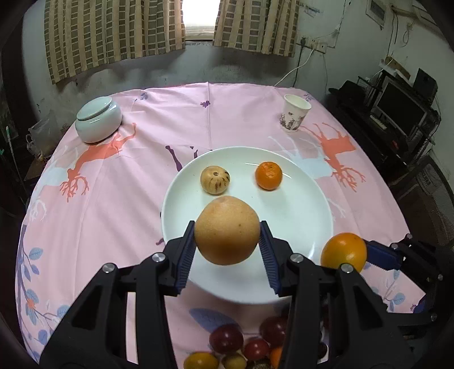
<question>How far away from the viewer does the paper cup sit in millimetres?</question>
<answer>377 millimetres</answer>
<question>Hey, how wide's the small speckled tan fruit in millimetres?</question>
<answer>45 millimetres</answer>
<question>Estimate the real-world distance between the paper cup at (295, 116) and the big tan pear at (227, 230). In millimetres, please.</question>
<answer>372 millimetres</answer>
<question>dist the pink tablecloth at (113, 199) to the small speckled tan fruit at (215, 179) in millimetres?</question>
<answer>184 millimetres</answer>
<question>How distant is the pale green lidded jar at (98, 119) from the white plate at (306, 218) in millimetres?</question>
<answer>485 millimetres</answer>
